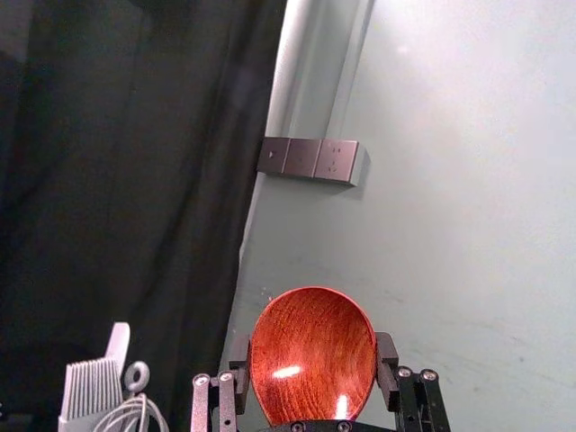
Question: how far apart the spot at pixel (267, 297) and the spoon bowl at (312, 355)
Report lengths in cm. Just the number.
Answer: 69.2

Question: How far does the spot at pixel (49, 384) lie from the point of view of this shot in cm? Just the number.
Answer: 69.7

Question: Tell me the distance from the camera to the spot at pixel (481, 292). Report lengths in cm. Just the number.
Answer: 58.0

Question: Need depth of the spoon bowl at (312, 355) from the camera. Report lengths in cm. Just the number.
Answer: 16.5

Question: Straight-line distance, the spot at pixel (528, 317) to the spot at pixel (103, 40) in cm? Just the number.
Answer: 88.4

Question: Given the spot at pixel (103, 40) and the spot at pixel (528, 317), return the one farther from the camera.
Answer: spot at pixel (103, 40)

